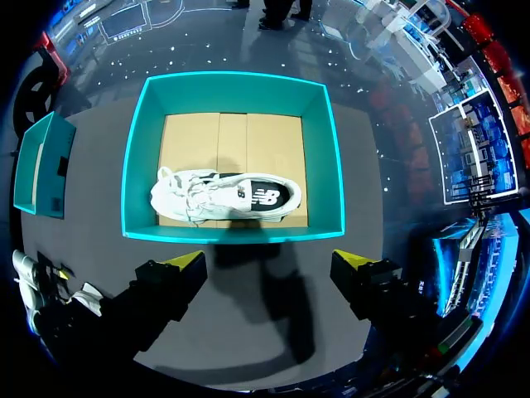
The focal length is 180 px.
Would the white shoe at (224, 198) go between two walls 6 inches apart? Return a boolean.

true

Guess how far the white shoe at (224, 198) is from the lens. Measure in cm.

around 28.0 centimetres

